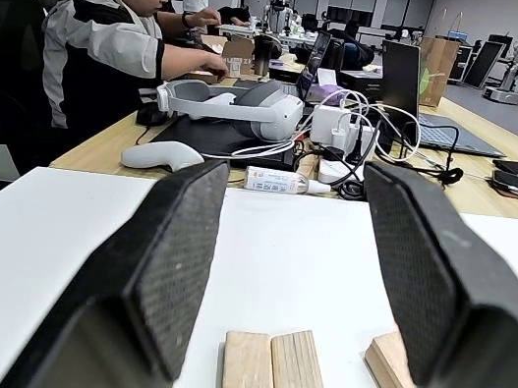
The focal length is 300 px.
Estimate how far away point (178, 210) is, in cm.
6.6
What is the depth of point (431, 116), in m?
1.073
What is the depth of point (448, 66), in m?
1.211
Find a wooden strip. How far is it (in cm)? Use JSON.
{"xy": [295, 360], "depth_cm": 22.3}
